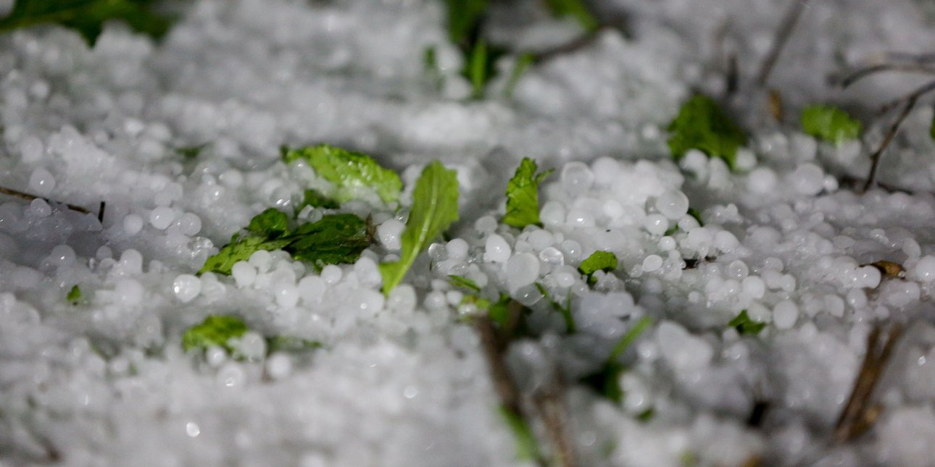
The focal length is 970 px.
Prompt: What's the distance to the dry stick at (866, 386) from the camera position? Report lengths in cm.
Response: 24.6 centimetres.

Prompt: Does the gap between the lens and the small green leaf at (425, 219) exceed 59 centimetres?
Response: Nope.

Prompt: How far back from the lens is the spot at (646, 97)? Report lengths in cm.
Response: 35.8 centimetres.

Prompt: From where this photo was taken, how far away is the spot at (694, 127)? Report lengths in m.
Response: 0.335 metres.

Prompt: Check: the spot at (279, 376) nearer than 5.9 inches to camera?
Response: Nope.

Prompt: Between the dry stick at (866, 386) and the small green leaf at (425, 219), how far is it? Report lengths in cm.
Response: 12.5 centimetres.

